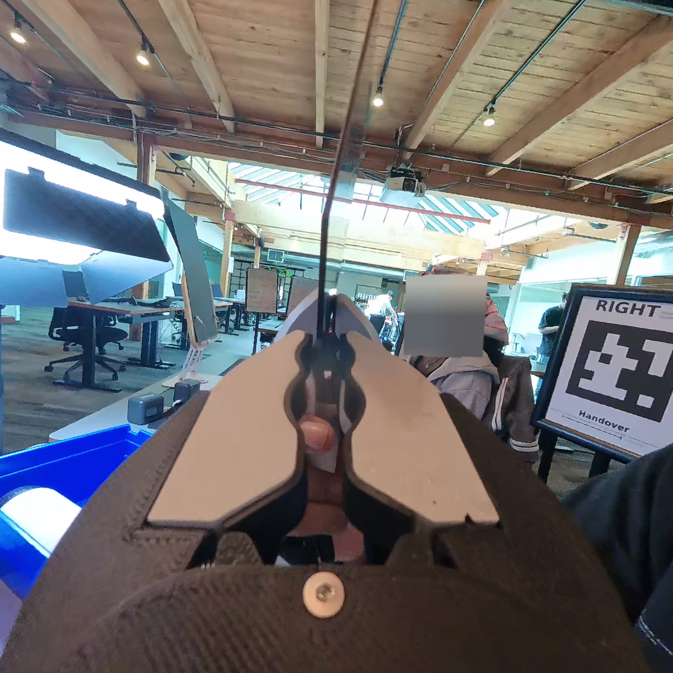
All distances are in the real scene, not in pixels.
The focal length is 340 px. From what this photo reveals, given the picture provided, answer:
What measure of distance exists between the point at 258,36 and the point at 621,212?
526.7 centimetres

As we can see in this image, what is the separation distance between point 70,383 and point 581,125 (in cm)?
602.4

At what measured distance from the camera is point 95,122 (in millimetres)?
4880

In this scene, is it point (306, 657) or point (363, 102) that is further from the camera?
point (363, 102)

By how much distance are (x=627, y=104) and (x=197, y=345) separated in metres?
4.903

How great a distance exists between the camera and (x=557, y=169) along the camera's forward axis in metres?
5.163

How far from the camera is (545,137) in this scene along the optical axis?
443.9cm

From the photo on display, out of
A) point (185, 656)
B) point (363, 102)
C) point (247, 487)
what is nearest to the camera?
point (185, 656)

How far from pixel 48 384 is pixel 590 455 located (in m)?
5.012

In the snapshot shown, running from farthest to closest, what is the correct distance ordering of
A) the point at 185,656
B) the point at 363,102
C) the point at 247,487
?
the point at 363,102
the point at 247,487
the point at 185,656

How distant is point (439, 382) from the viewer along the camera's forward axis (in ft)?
3.708

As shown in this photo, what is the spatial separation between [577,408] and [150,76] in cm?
566.6

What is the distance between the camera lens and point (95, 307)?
2.853m

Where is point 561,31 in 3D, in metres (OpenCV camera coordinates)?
(1.814, -2.433, 3.048)

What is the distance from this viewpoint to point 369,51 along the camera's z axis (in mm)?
147

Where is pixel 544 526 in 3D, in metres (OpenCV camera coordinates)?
(0.038, 0.035, 0.062)

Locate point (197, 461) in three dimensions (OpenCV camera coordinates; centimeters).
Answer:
(-3.0, 2.8, 7.2)

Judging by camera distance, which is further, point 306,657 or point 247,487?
point 247,487

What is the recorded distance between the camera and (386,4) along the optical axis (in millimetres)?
3008

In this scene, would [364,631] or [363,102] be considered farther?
[363,102]

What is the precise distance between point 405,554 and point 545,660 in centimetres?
2.1

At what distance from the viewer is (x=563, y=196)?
17.242 feet

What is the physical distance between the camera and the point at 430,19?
3.091 meters
